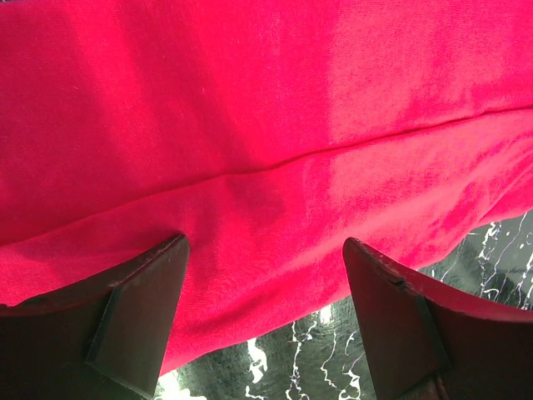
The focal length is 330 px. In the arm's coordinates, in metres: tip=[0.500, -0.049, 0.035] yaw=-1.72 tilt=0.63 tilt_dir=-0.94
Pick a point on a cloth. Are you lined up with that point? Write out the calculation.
Cloth: pixel (276, 129)
Going straight down, the gripper lands at: (252, 232)
Gap right in the image ≈ 0.015 m
Gap up in the image ≈ 0.048 m
Image right, in the arm's axes = (cos(yaw), sin(yaw)) = (cos(-1.72), sin(-1.72)) = (-0.149, -0.989)
Image up, in the arm's axes = (-sin(yaw), cos(yaw)) = (0.989, -0.149)
Move = gap right × image right + gap up × image up = 0.015 × (-0.149, -0.989) + 0.048 × (0.989, -0.149) = (0.045, -0.022) m
Goal = tip + move = (0.500, -0.049) + (0.045, -0.022) = (0.545, -0.071) m
Distance to move = √(0.045² + (-0.022)²) = 0.050 m
Lined up (within 0.02 m)? 0.050 ≥ 0.02, so no
